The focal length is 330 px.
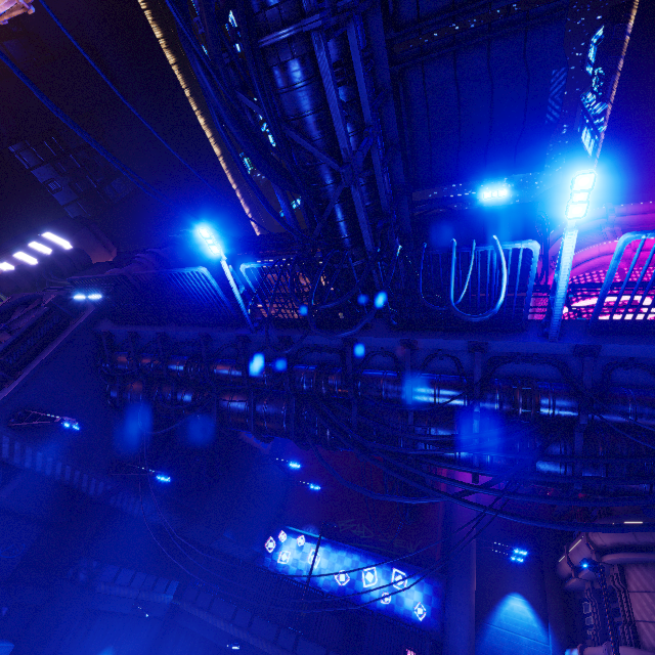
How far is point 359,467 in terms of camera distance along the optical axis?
2648 cm

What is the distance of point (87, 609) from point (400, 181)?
2077 cm

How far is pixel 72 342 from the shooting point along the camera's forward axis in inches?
487

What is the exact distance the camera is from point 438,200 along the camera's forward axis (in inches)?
480

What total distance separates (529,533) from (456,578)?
32.0 ft

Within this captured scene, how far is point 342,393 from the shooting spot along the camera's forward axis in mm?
8984

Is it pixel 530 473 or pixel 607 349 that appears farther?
pixel 530 473

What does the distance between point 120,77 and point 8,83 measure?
59.3ft

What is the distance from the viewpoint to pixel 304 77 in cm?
630

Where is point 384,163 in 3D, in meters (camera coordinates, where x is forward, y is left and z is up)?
(9.80, -1.70, 4.92)

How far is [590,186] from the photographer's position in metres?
4.87

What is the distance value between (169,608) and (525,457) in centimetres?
1952

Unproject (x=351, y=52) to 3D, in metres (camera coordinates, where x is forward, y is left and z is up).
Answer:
(7.37, -0.54, 6.18)

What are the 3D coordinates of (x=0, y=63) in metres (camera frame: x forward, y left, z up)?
(58.47, 58.38, 47.05)

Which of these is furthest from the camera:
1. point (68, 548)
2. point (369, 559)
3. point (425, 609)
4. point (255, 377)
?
point (369, 559)

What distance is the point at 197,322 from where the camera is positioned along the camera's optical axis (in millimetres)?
10781

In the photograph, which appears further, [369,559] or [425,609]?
[369,559]

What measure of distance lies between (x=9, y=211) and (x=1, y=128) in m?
20.4

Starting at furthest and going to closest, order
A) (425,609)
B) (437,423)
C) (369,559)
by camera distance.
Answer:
(369,559) → (425,609) → (437,423)

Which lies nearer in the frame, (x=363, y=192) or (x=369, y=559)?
(x=363, y=192)

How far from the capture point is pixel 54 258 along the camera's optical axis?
30.2 m

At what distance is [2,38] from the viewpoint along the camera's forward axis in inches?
2345

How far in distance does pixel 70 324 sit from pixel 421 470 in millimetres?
13613
